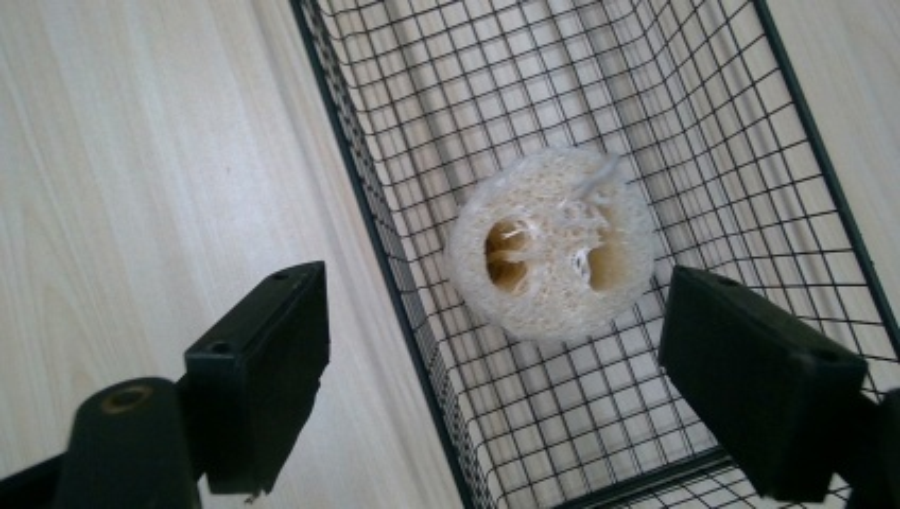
How much distance lies between the round loofah sponge at pixel column 548, row 253 and the basket at pixel column 470, row 81, point to point? Round it. Tell me briefly.
Around 5 in.
Am I right that the round loofah sponge is wider than 2 in?
Yes
Let me know the depth of the round loofah sponge. Round it. Tell me briefly.
Approximately 6 in.
From this vantage point, how far off is the basket? Round it. Answer in a sentence.
Its depth is about 9 in.
